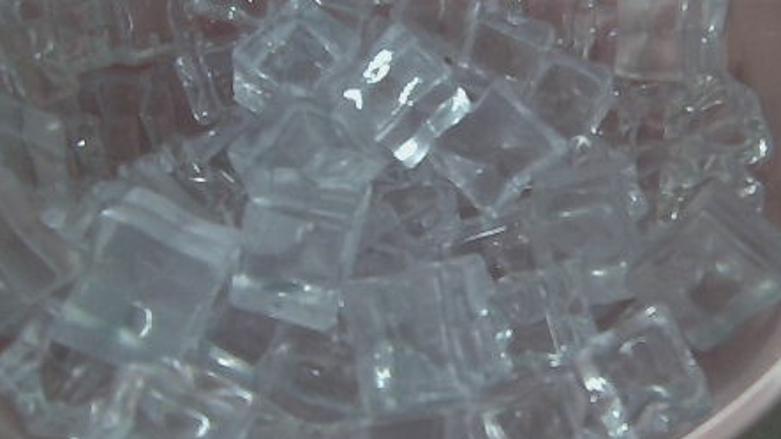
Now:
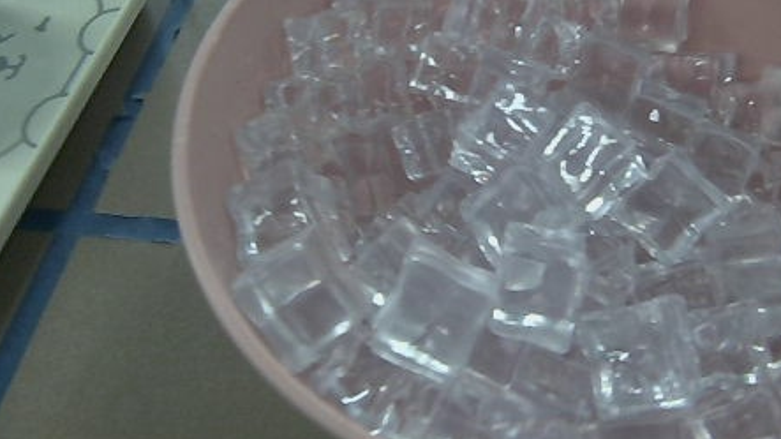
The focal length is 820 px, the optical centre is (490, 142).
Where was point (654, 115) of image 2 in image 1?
[496, 44]
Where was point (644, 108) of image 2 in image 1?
[486, 37]
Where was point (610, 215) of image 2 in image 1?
[430, 161]
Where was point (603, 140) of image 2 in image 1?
[421, 71]
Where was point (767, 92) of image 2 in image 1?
[626, 17]
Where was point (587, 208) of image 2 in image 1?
[396, 153]
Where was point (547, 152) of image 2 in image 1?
[346, 85]
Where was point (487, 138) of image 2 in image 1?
[272, 69]
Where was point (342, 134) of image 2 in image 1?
[103, 65]
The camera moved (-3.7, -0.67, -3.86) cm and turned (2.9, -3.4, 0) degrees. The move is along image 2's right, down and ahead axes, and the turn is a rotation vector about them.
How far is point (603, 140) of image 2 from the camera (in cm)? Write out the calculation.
In image 1: (421, 71)
Lens distortion: small
Corrected for the turn = (421, 71) rotated by (-2.9, 3.4, 0) degrees = (470, 113)
Parallax in x = 470 - 603 = -133 px
Pixels from centre = 470 - 490 = -20 px
Depth = (focal length * move right - pixels from centre * move ahead) / parallax = (820 * (-3.7) - (-20) * (-3.86)) / (-133) = (-3034 - 77.2) / (-133) = -3111.2 / (-133) = 23.4 cm
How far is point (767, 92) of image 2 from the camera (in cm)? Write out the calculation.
In image 1: (626, 17)
Lens distortion: small
Corrected for the turn = (626, 17) rotated by (-2.9, 3.4, 0) degrees = (676, 58)
Parallax in x = 676 - 767 = -91 px
Pixels from centre = 676 - 490 = 186 px
Depth = (focal length * move right - pixels from centre * move ahead) / parallax = (820 * (-3.7) - 186 * (-3.86)) / (-91) = (-3034 - (-717.96)) / (-91) = -2316.04 / (-91) = 25.5 cm
